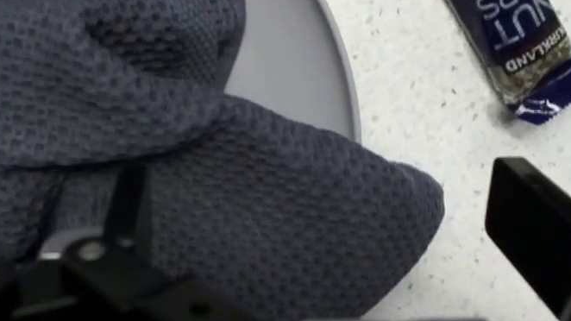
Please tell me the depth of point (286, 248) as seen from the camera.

about 23.4 cm

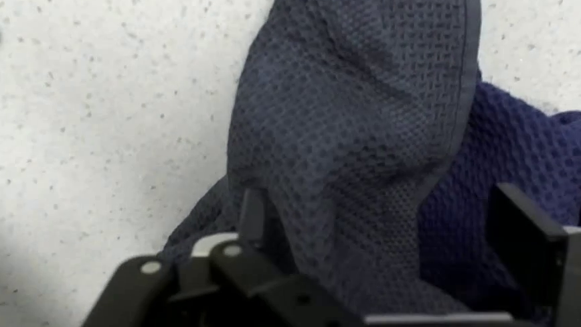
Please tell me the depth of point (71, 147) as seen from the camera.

about 26.3 cm

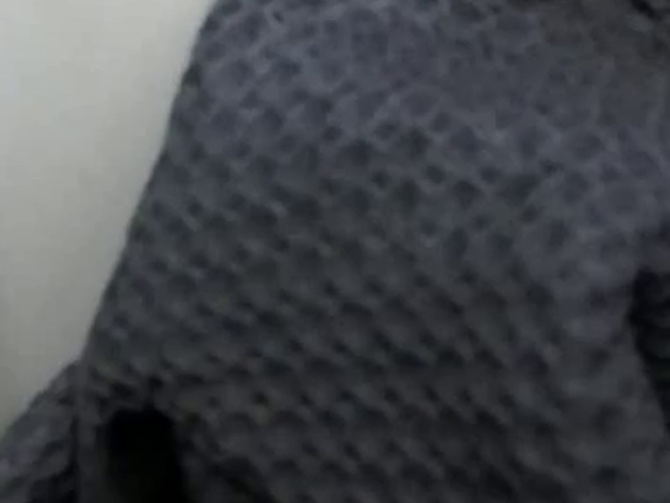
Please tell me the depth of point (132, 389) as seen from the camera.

about 14.4 cm

